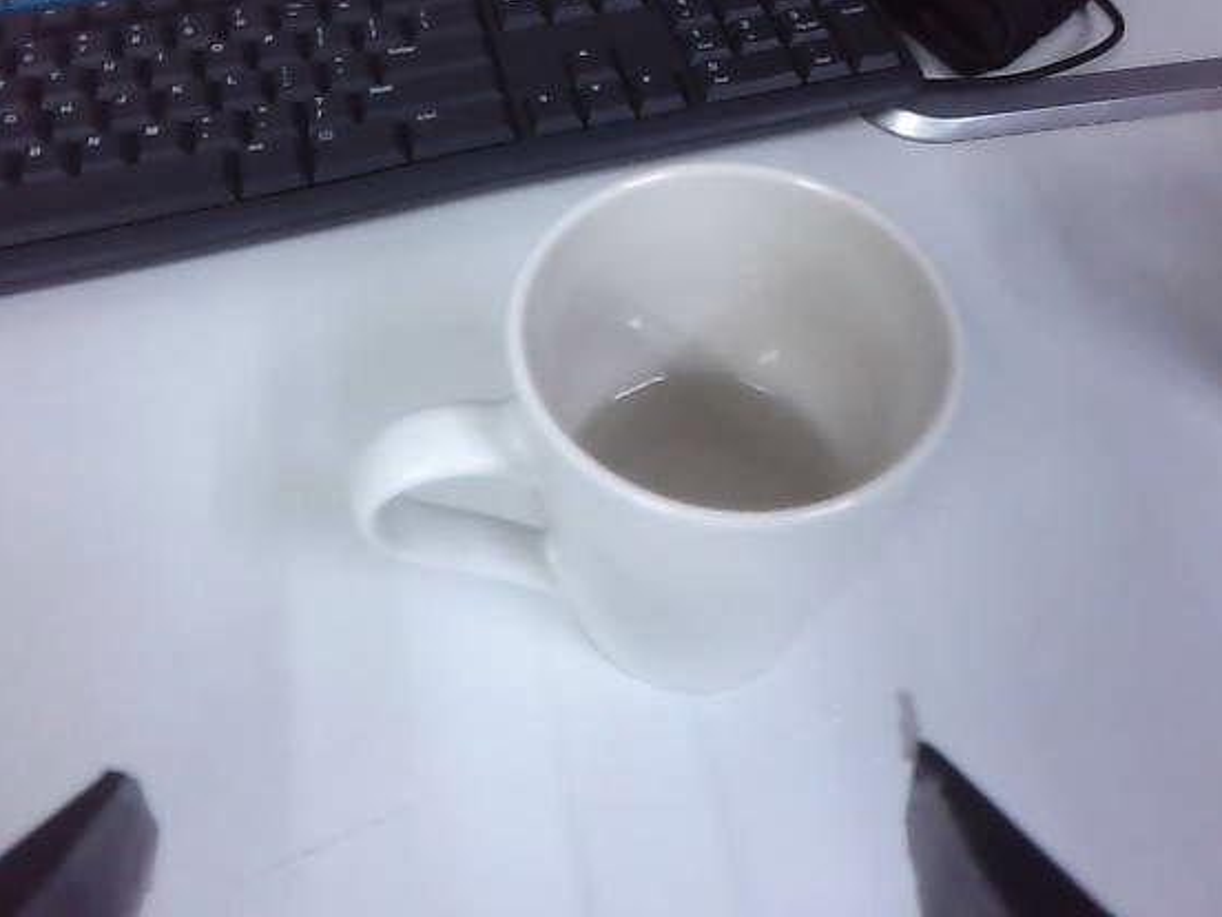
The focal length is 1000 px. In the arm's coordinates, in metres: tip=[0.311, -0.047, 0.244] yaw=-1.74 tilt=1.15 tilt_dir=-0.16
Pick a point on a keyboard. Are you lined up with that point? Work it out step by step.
Keyboard: at (335, 34)
Where the gripper would land, going straight down: below the picture
Error right in the picture ≈ -0.101 m
Error up in the picture ≈ 0.304 m
Picture right, in the arm's axes = (cos(yaw), sin(yaw)) = (cos(-1.74), sin(-1.74)) = (-0.168, -0.986)
Picture up, in the arm's axes = (-sin(yaw), cos(yaw)) = (0.986, -0.168)
Move = error right × picture right + error up × picture up = -0.101 × (-0.168, -0.986) + 0.304 × (0.986, -0.168) = (0.317, 0.049) m
Target = tip + move = (0.311, -0.047) + (0.317, 0.049) = (0.628, 0.002) m
Length of the move = √(0.317² + 0.049²) = 0.321 m
Lined up (within 0.02 m)? 0.321 ≥ 0.02, so no
